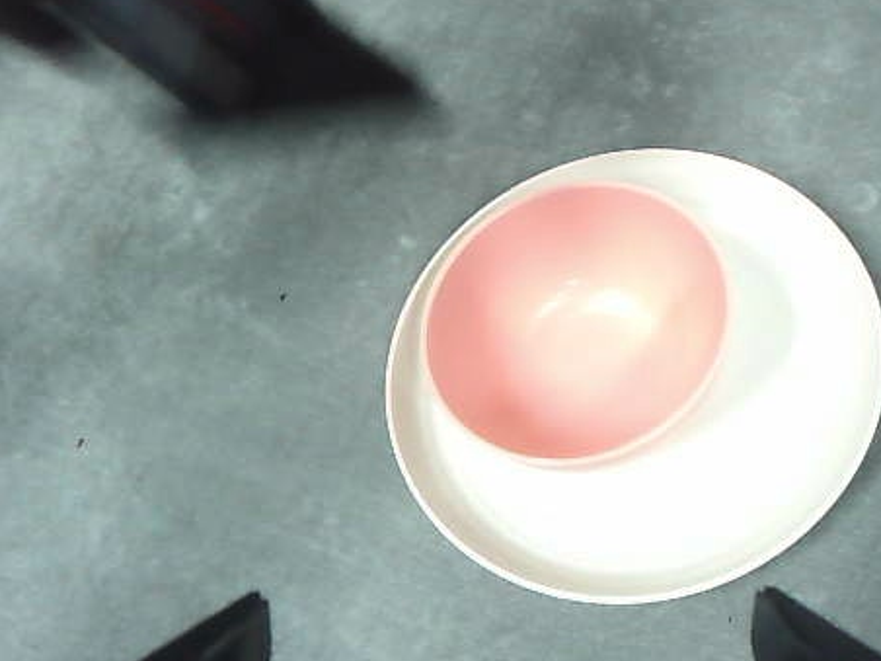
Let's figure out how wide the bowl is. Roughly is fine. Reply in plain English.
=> About 12 centimetres.
